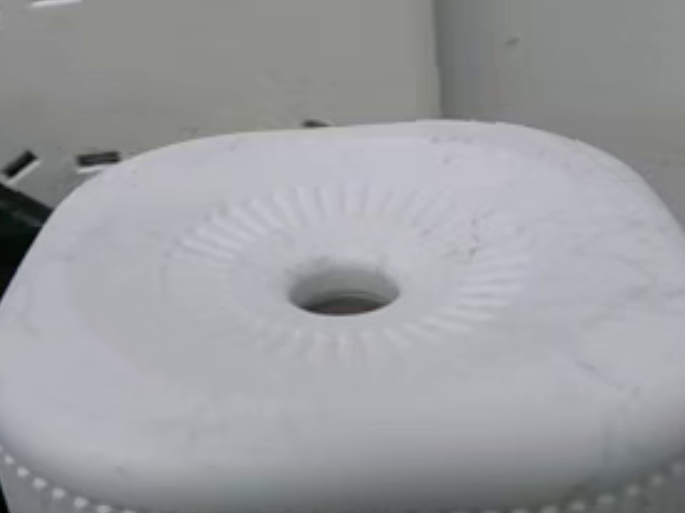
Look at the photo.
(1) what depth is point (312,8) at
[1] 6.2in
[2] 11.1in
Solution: 1
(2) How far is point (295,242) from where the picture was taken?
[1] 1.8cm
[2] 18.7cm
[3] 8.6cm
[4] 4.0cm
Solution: 3
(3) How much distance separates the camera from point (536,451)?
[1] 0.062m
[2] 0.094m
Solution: 1
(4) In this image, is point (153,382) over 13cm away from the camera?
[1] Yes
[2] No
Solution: 2
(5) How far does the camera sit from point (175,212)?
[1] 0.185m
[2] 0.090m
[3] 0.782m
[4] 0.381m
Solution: 2
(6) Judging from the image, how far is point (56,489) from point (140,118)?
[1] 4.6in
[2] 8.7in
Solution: 1
